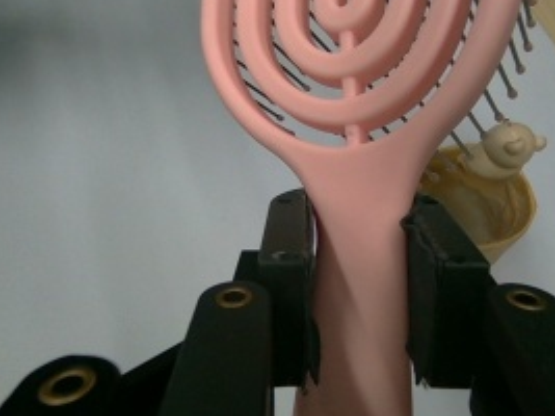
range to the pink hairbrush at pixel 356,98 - 8 centimetres.
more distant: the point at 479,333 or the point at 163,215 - The point at 163,215.
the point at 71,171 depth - 33 centimetres.
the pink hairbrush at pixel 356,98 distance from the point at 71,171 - 30 centimetres.
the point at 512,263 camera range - 31 centimetres.
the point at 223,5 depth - 9 centimetres.
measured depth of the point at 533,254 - 31 centimetres.
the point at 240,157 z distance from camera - 34 centimetres.
